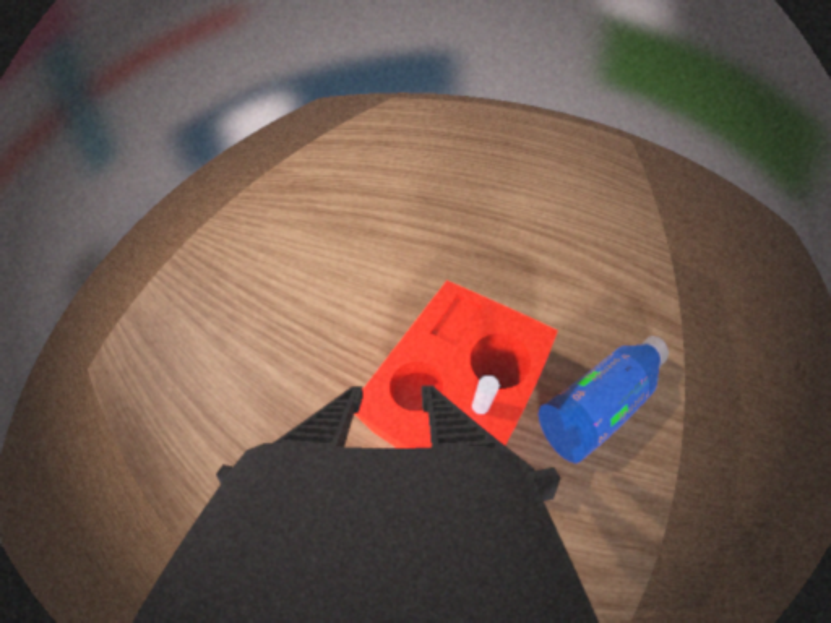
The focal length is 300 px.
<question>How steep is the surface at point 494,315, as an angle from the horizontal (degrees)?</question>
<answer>0</answer>
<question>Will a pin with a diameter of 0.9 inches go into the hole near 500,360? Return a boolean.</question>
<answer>True</answer>
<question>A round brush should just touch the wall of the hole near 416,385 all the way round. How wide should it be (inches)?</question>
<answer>1.3</answer>
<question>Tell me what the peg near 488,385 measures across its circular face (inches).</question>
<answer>0.4</answer>
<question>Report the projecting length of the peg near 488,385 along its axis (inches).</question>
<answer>1.3</answer>
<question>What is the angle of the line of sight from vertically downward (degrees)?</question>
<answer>36</answer>
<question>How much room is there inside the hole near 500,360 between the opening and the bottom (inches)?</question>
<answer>2.7</answer>
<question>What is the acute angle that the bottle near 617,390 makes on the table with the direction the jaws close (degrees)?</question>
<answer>24</answer>
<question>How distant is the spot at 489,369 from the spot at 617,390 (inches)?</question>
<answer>4.3</answer>
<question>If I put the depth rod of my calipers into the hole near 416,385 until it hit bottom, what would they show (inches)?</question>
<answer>0.7</answer>
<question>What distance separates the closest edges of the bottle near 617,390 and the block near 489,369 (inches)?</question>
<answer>0.6</answer>
